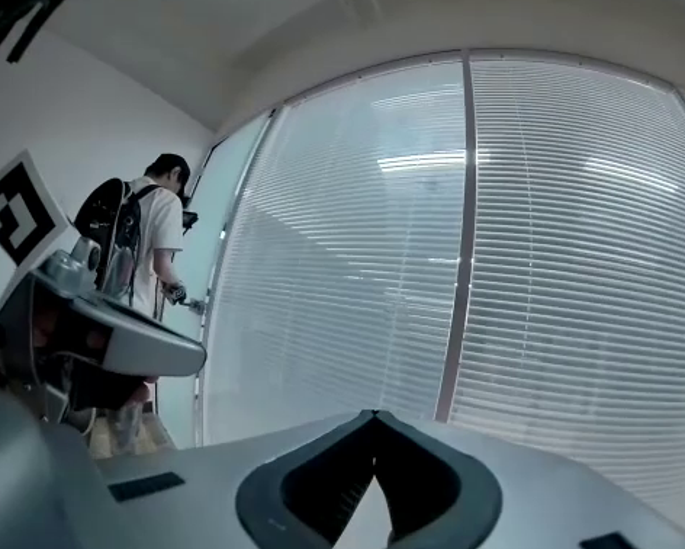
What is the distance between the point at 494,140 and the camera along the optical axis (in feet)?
1.76

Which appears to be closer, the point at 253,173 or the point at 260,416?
the point at 260,416

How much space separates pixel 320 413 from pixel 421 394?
32.6 centimetres

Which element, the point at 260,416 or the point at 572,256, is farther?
the point at 260,416

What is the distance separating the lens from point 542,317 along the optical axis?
1.226ft

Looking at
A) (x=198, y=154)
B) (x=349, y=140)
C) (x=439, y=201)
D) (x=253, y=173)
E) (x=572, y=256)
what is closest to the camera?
(x=572, y=256)

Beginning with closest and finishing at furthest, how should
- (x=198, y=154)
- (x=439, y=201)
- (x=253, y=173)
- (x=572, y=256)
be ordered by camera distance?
(x=572, y=256) → (x=439, y=201) → (x=253, y=173) → (x=198, y=154)

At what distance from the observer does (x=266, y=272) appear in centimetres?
87.9

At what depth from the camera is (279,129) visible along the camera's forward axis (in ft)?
3.89

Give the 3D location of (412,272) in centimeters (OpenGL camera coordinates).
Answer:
(19.0, 0.8, -57.3)

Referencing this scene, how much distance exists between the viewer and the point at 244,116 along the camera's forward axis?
5.403 feet

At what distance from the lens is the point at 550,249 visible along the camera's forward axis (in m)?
0.40

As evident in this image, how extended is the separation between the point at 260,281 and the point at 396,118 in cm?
84.0

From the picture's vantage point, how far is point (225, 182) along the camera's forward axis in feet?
4.82

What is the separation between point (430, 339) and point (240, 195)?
119.6 centimetres

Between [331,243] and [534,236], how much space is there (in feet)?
1.97

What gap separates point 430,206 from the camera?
1.951 feet

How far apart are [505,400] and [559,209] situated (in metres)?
0.50

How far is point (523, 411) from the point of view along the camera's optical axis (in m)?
0.34

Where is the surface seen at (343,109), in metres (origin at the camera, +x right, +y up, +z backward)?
(-0.015, 0.790, -0.942)

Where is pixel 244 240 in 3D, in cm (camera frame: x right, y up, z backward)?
(-46.8, 16.7, -102.5)

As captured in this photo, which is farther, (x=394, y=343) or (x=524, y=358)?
(x=394, y=343)

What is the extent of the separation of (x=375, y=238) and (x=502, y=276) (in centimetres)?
37.4
